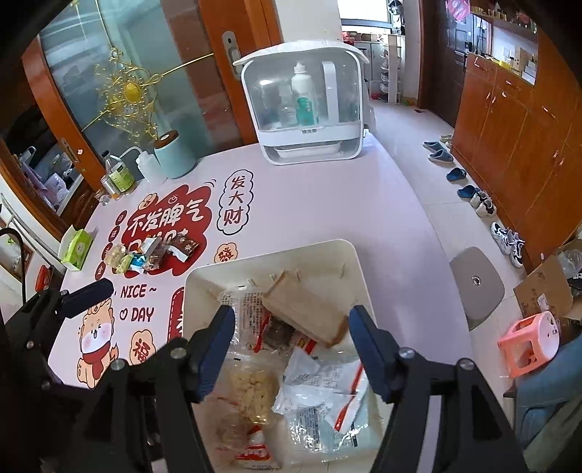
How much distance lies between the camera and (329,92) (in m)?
0.371

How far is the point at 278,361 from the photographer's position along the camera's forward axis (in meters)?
0.261

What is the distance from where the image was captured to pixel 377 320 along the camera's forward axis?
1.009ft

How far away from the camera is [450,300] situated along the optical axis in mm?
295

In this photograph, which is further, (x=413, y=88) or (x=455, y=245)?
(x=413, y=88)

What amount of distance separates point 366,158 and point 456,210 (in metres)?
1.212

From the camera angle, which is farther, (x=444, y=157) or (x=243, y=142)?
(x=444, y=157)

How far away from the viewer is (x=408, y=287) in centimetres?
32.5

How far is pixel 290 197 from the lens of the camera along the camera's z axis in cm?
47.6

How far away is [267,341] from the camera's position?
277 mm

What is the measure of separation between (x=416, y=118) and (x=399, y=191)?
8.188 ft

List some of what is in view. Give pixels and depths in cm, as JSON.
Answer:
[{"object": "white bin", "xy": [358, 269], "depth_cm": 27.0}]

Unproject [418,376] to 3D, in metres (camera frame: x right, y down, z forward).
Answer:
(0.046, 0.046, 0.062)

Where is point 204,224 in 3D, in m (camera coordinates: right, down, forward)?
(-0.198, -0.059, 0.478)

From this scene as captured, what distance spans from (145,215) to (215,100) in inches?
16.10

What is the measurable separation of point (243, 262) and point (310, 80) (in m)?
0.408

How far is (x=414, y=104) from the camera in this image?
7.363ft

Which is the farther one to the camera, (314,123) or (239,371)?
(314,123)
